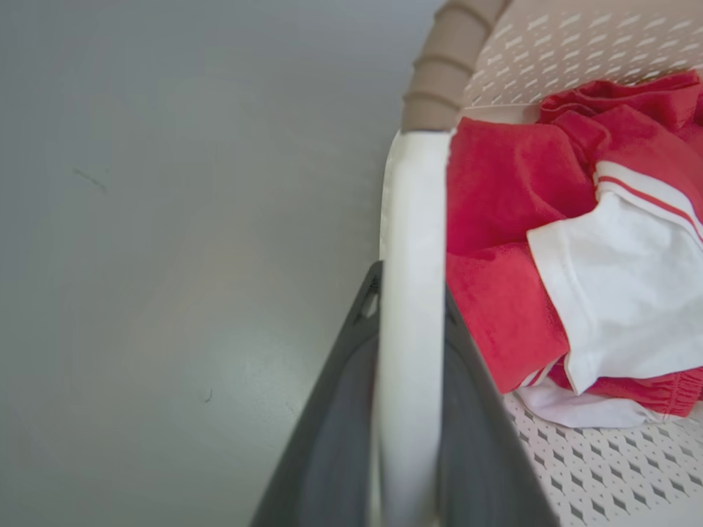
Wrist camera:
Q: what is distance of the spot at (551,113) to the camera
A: 16.7 centimeters
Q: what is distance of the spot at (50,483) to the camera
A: 23.8 centimeters
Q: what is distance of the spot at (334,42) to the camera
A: 19.5 centimeters
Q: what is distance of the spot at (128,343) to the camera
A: 22.3 centimeters
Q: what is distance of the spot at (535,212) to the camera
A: 15.0 centimeters
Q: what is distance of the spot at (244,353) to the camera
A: 23.2 centimeters
